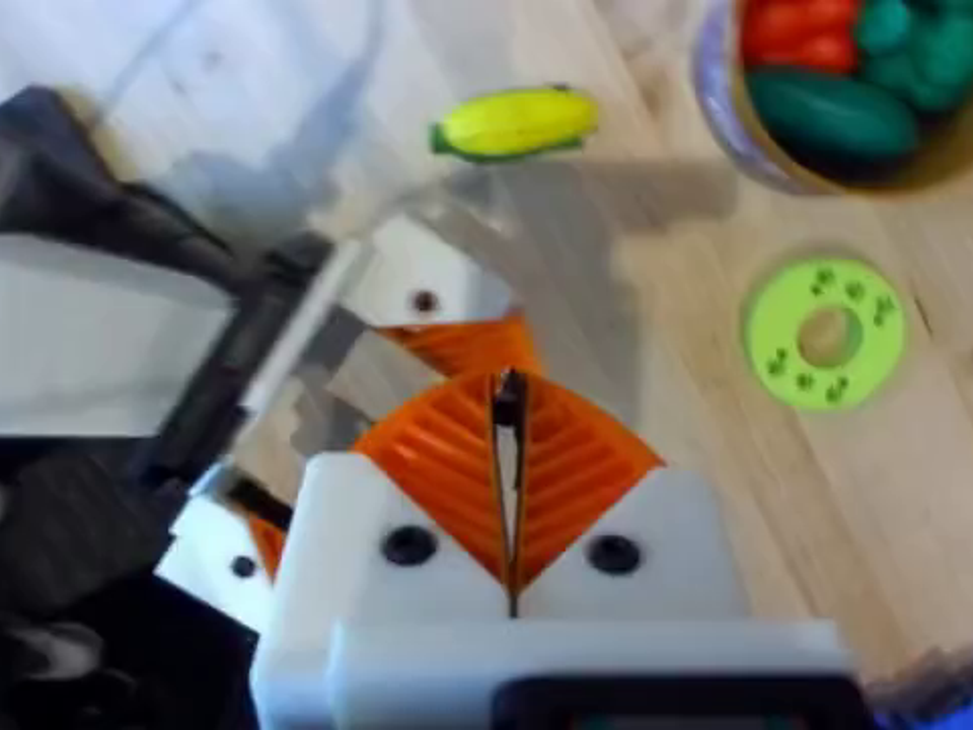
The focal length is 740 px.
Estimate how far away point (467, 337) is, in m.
0.268
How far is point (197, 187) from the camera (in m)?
0.431
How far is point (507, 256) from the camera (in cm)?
43.6
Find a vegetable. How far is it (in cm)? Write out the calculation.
Pixel: (515, 122)
Endpoints: (431, 133), (597, 117)
Size in pixels = √((597 − 431)² + (133 − 117)²) = 167 px
Physical size ≈ 8.9 cm
Depth = focal length × physical size ÷ size in pixels = 740 × 8.9 ÷ 167 = 39.4 cm
